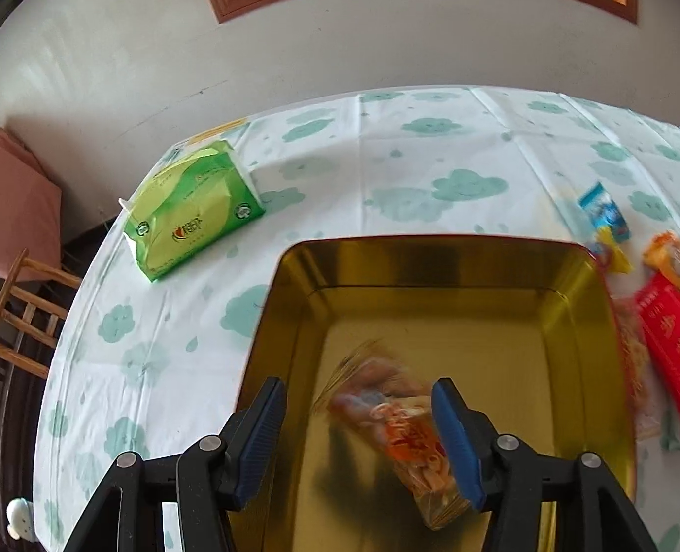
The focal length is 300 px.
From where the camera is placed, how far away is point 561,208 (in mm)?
203

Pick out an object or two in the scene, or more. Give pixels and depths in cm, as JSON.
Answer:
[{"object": "cloud-print tablecloth", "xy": [411, 159], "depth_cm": 27.7}, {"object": "blurred orange snack packet", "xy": [411, 444], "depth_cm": 11.8}, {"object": "toffee tin", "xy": [411, 267], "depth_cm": 17.2}, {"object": "green tissue pack", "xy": [191, 208], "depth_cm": 24.0}]

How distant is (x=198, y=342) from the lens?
0.209 meters

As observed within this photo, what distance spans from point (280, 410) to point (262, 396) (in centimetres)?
1.1

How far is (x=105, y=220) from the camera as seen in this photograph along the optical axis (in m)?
1.578

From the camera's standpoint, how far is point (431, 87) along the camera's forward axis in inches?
15.34

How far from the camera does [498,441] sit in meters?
0.068

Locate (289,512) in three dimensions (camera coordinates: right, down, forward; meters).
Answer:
(-0.030, 0.129, 0.129)

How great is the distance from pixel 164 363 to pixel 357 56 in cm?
107.6

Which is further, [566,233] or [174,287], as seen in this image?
[174,287]

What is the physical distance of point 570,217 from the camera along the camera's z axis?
0.643 feet

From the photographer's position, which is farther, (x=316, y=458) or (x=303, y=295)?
(x=303, y=295)

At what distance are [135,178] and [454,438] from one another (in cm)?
179.7

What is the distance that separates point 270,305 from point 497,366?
131 mm

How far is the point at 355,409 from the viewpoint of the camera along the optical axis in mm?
135

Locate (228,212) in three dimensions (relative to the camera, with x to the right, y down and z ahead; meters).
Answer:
(-0.098, -0.057, 0.252)

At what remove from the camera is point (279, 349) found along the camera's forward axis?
16.1 cm
